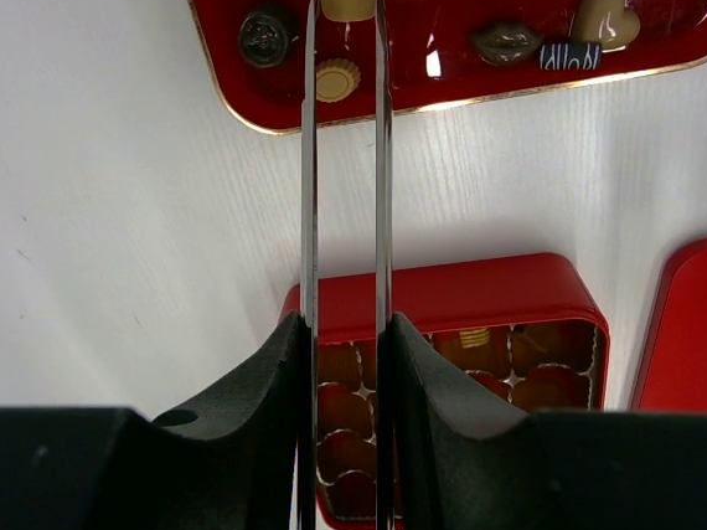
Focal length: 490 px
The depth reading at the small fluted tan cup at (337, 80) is 225 millimeters.
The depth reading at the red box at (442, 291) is 270 millimeters.
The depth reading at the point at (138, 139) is 268 millimeters.
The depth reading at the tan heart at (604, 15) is 208 millimeters.
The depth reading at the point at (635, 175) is 257 millimeters.
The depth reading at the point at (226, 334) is 338 millimeters.
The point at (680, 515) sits 30 millimeters from the camera.
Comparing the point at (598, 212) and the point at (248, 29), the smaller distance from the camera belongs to the point at (248, 29).
